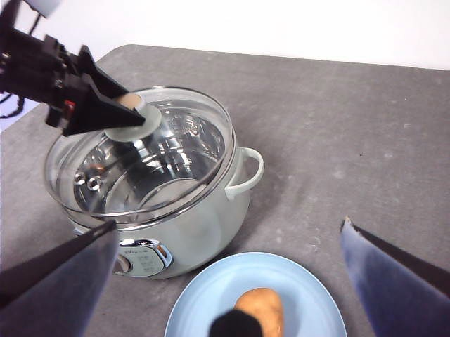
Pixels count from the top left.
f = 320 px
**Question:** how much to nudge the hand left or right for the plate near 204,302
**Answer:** 1.2 in left

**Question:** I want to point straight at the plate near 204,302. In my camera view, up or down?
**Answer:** down

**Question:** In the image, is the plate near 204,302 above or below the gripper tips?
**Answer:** below

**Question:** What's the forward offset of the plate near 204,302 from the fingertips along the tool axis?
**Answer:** approx. 7.6 in

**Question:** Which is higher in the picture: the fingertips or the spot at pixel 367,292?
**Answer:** the fingertips

